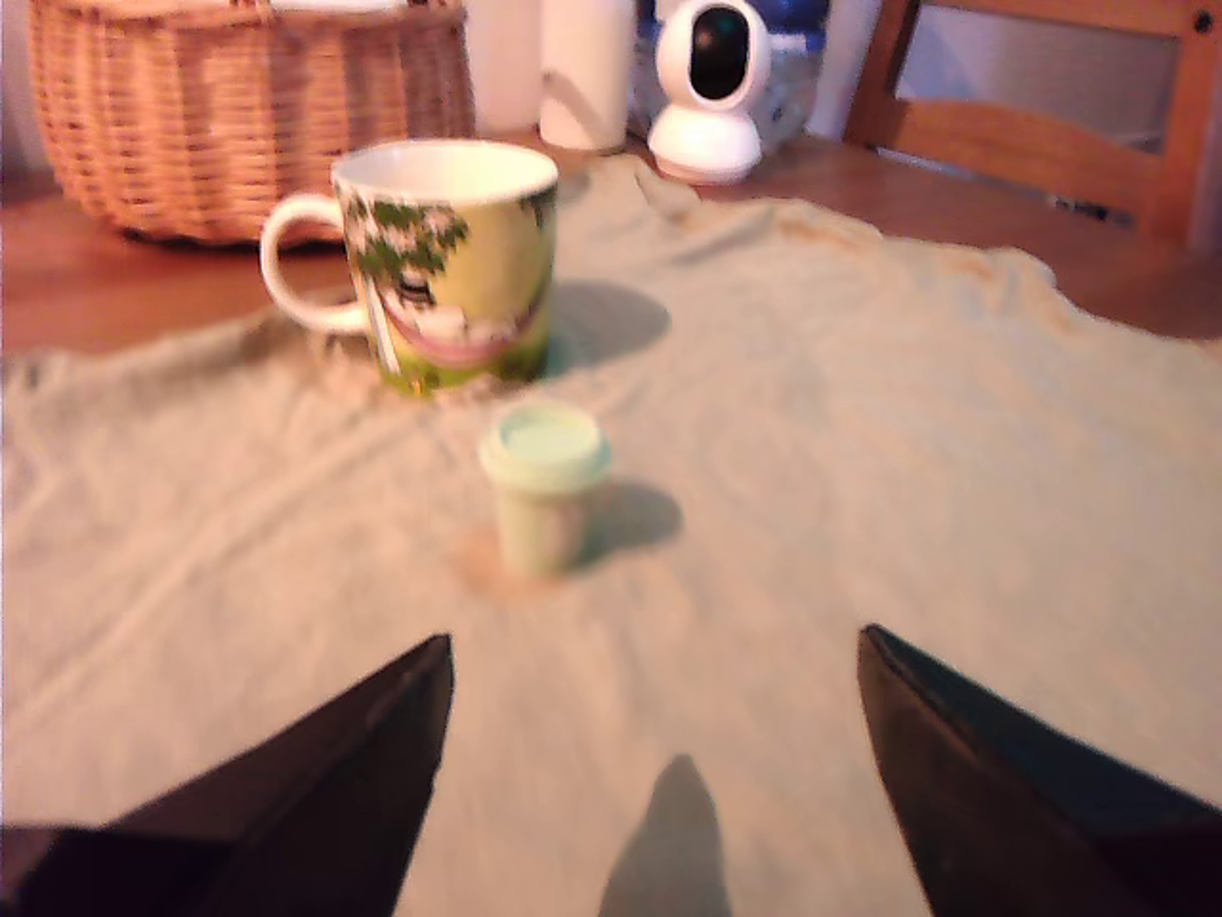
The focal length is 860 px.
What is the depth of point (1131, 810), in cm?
7.6
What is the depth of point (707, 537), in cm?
26.6
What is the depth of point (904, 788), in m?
0.109
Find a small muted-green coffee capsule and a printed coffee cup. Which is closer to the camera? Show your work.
Small muted-green coffee capsule: pixel (545, 488), depth ≈ 22.2 cm
Printed coffee cup: pixel (443, 260), depth ≈ 29.6 cm
Compare the depths: 22.2 < 29.6
Closer to the camera: small muted-green coffee capsule
